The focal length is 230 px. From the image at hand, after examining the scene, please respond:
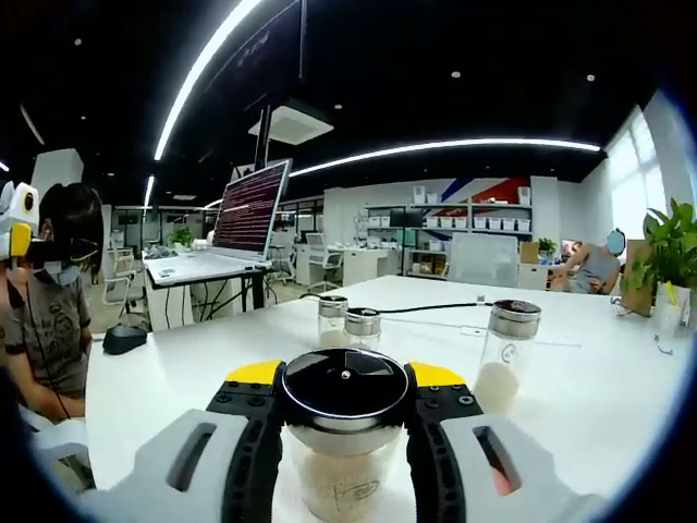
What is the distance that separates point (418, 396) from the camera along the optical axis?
7.0 cm

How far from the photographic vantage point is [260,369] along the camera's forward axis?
89 mm

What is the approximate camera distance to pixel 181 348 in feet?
0.961

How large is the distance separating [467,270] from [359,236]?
446.5 cm

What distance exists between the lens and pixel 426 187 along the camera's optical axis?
17.200ft

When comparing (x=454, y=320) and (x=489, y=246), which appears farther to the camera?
(x=489, y=246)

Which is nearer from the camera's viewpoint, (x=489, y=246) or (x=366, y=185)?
(x=489, y=246)

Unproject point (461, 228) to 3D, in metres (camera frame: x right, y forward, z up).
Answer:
(2.542, 4.622, 0.718)

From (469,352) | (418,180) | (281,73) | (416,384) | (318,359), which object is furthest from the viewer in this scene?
(418,180)

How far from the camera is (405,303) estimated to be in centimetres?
65.0

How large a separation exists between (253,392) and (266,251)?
0.439 metres

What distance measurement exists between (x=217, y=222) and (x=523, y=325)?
82.3cm

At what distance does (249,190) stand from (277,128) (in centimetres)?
291.2

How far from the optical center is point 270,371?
8.9 cm

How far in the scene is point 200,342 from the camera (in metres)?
0.326

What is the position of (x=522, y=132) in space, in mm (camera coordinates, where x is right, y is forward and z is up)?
(2756, 2377, 2015)

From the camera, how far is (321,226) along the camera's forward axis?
19.542 ft

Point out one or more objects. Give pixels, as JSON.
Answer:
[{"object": "glass seasoning bottle", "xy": [340, 474]}, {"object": "black cable", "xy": [440, 306]}, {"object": "white table", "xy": [163, 381]}, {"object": "person", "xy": [49, 305]}]
